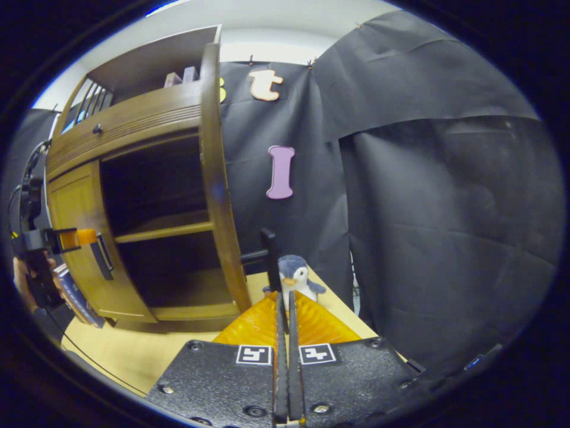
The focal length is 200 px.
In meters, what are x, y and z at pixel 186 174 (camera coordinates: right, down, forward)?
(-0.372, -0.172, 0.632)

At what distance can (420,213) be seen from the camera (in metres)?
0.513

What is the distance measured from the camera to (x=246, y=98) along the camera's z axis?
2.801 ft

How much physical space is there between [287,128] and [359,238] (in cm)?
76.5

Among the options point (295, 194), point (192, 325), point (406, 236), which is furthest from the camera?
point (295, 194)

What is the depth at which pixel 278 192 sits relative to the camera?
992mm

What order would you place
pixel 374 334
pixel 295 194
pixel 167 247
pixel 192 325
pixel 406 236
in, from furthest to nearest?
pixel 295 194 > pixel 167 247 > pixel 406 236 > pixel 192 325 > pixel 374 334

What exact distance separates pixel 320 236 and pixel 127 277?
3.128 feet

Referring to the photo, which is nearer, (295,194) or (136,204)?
(136,204)

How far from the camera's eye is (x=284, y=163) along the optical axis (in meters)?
0.970

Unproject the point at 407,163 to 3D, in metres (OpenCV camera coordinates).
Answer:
(0.422, -0.201, 0.534)

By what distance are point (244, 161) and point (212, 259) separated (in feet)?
1.840

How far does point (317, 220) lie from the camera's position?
1.052 m

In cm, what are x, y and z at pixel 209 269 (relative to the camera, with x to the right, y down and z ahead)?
(-31.0, 26.0, 70.7)

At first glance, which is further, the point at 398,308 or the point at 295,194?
the point at 295,194

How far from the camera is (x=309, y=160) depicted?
1001 millimetres

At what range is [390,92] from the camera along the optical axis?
477mm

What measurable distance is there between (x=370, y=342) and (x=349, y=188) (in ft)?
3.080

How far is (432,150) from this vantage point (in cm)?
44.3

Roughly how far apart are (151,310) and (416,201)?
92.8cm

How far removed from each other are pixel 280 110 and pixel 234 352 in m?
1.137

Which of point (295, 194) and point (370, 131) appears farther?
point (295, 194)

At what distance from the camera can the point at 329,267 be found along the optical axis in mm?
1073
